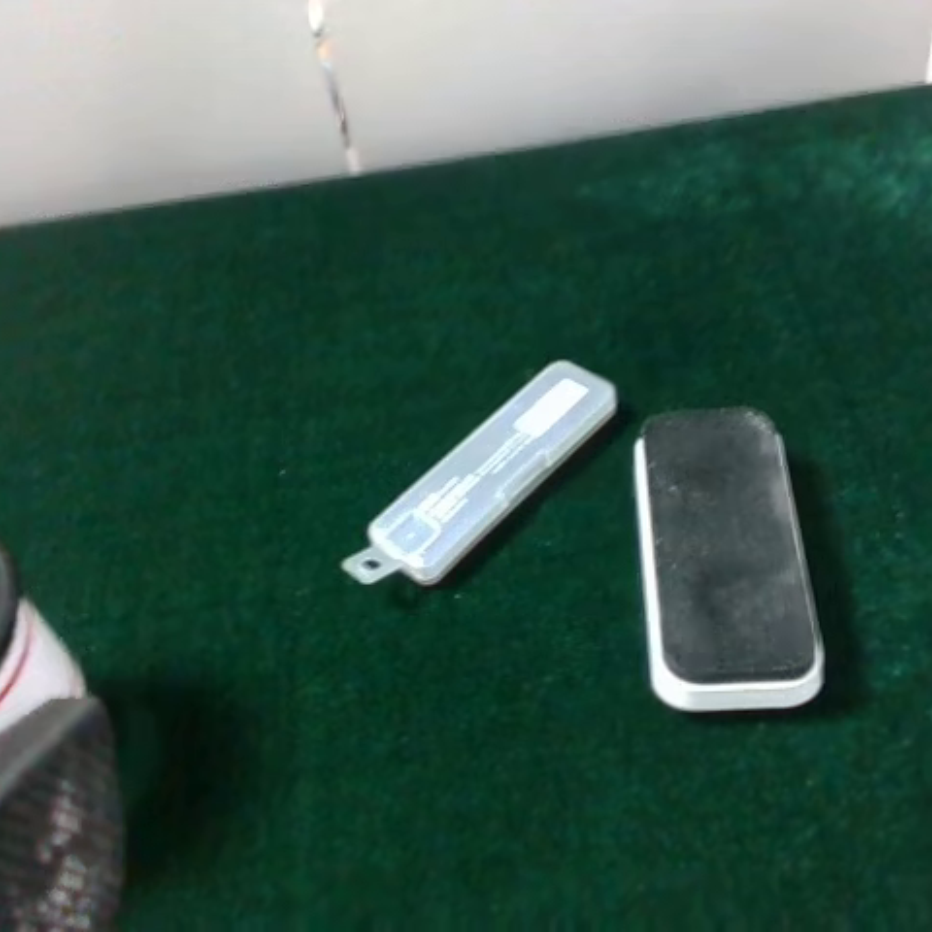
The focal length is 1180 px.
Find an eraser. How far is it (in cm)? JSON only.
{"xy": [731, 550], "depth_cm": 44.4}
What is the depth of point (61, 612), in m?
0.490
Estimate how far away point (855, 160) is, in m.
0.647
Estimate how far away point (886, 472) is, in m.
0.501
